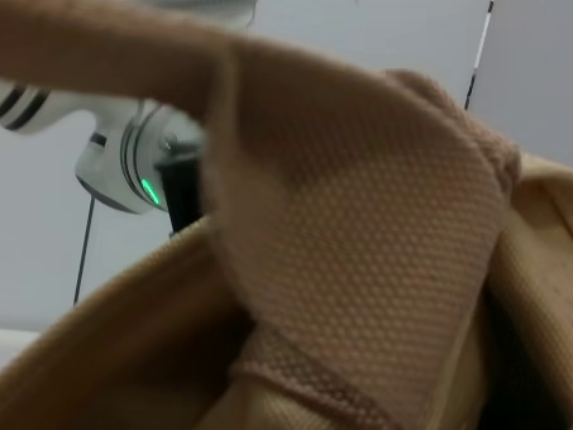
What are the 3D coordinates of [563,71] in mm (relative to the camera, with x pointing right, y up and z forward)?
(272, 141, 762)

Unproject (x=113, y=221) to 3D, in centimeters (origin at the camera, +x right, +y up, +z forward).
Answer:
(-18.6, -0.7, 82.0)

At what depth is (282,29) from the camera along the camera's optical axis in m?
0.811

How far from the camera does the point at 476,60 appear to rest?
0.873 m

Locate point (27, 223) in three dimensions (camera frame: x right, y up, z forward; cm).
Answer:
(-26.9, -0.8, 79.2)

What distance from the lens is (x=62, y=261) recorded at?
813 mm

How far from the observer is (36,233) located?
0.797 metres

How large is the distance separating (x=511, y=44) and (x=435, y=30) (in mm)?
82

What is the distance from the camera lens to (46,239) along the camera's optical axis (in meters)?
0.802

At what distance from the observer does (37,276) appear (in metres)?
0.811

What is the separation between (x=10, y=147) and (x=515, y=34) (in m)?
0.537

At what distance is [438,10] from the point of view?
846 mm

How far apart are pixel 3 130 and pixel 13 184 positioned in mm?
55

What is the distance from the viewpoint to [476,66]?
873mm

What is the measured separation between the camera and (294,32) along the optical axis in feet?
2.673
